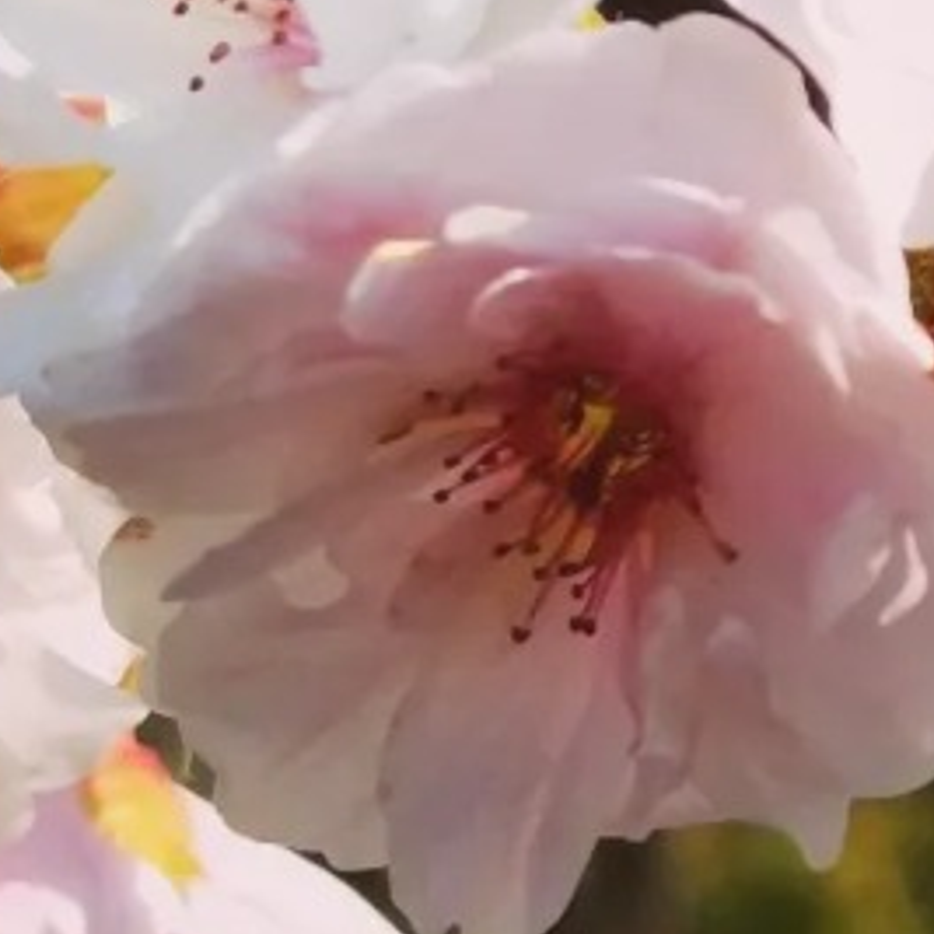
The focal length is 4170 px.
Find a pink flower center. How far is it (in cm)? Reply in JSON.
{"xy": [561, 480], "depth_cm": 13.8}
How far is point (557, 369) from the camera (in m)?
0.134
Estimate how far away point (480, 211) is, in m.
0.124
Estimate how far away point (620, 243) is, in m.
0.123
